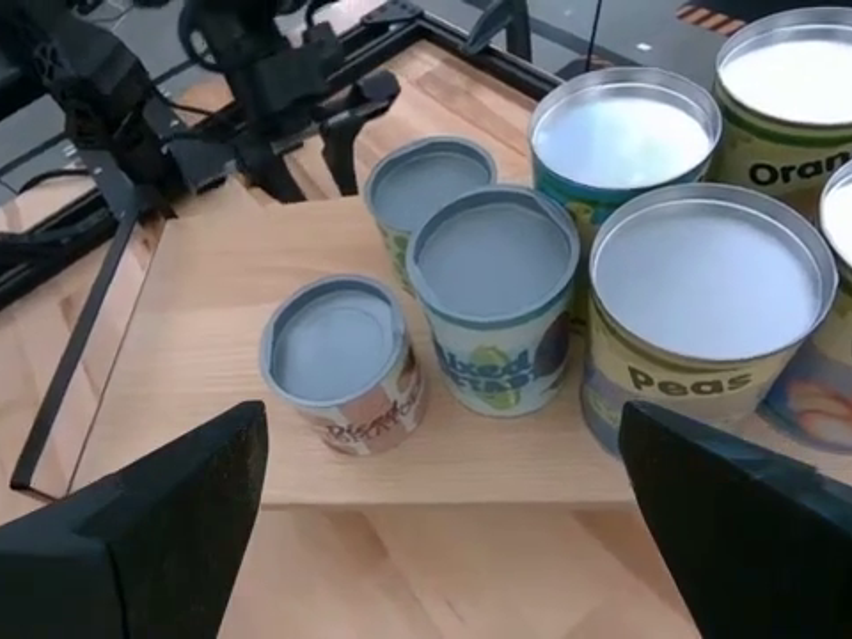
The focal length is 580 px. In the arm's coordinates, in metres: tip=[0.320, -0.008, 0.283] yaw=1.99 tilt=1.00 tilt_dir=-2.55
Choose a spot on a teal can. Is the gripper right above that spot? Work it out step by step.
Teal can: pixel (625, 125)
Where the gripper would land: (542, 631)
Offset right in the image ≈ 0.066 m
Offset up in the image ≈ 0.143 m
Image right, in the arm's axes = (cos(yaw), sin(yaw)) = (cos(1.99), sin(1.99)) = (-0.407, 0.913)
Image up, in the arm's axes = (-sin(yaw), cos(yaw)) = (-0.913, -0.407)
Move = offset right × image right + offset up × image up = 0.066 × (-0.407, 0.913) + 0.143 × (-0.913, -0.407) = (-0.157, 0.002) m
New position = tip + move = (0.320, -0.008) + (-0.157, 0.002) = (0.163, -0.006) m
Length of the move = √((-0.157)² + 0.002²) = 0.157 m
Lined up (within 0.02 m)? 0.157 ≥ 0.02, so no
